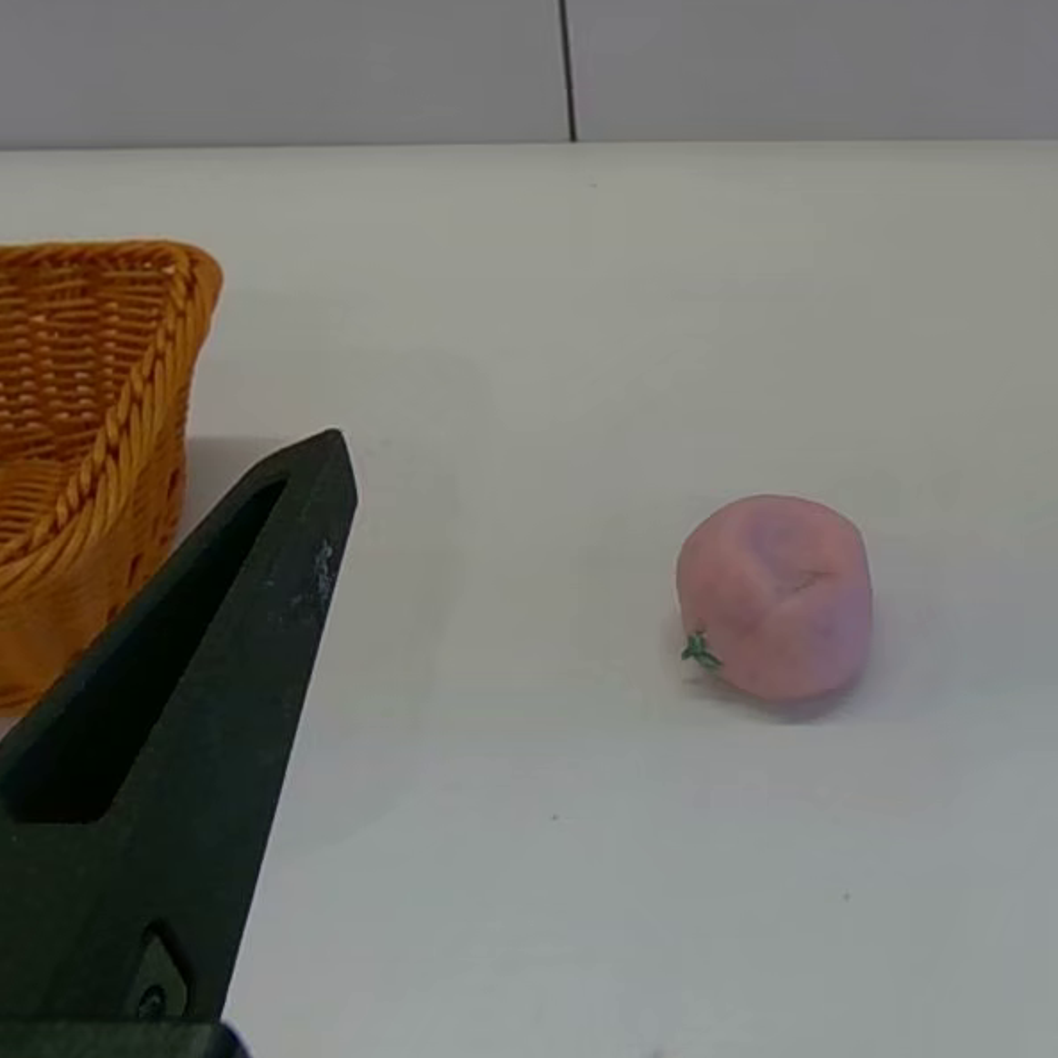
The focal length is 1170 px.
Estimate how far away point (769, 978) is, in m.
0.323
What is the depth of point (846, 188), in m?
0.675
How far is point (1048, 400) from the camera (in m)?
0.515
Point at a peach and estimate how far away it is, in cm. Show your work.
Location: (773, 571)
Edges: (774, 496), (774, 700)
Size in pixels = 700 − 496 = 204 px
Real size ≈ 6.8 cm
Depth = focal length × real size ÷ size in pixels = 1170 × 6.8 ÷ 204 = 39.0 cm
